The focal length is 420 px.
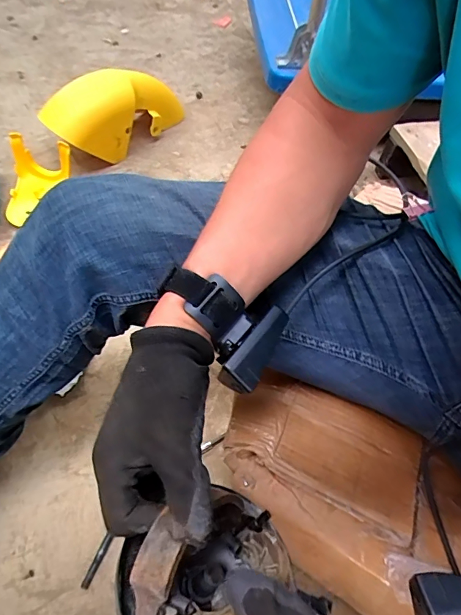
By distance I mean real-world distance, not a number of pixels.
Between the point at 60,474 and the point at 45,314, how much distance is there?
0.288 m

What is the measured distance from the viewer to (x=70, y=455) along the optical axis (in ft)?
1.947

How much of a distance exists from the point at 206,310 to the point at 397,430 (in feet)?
0.867

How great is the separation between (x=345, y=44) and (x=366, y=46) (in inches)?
0.63

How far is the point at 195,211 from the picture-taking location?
1.221 ft

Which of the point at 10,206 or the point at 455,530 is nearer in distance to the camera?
the point at 455,530

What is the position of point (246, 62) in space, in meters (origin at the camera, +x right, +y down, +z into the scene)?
(0.044, -0.690, 1.185)

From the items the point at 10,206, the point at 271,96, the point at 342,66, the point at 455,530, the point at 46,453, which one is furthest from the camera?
the point at 271,96

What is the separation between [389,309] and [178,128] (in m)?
0.824

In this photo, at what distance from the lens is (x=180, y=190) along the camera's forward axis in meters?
0.377

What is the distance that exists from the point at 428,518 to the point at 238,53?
1.262 meters

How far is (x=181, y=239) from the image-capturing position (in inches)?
14.32

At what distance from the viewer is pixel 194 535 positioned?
0.235 m

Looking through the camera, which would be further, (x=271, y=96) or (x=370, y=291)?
(x=271, y=96)

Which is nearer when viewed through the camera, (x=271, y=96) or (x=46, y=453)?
(x=46, y=453)

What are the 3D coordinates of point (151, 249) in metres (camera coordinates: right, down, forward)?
(-0.068, -0.051, 0.365)

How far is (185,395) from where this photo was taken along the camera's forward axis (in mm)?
267

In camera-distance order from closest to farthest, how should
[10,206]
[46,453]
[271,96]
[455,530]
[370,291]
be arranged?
[370,291] < [455,530] < [46,453] < [10,206] < [271,96]

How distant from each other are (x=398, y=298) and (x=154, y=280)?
20.9cm

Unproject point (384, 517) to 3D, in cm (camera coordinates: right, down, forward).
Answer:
(13.5, 18.5, 37.1)

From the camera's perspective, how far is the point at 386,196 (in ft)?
1.891

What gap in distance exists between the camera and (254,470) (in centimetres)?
39.5

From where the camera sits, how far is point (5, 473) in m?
0.577
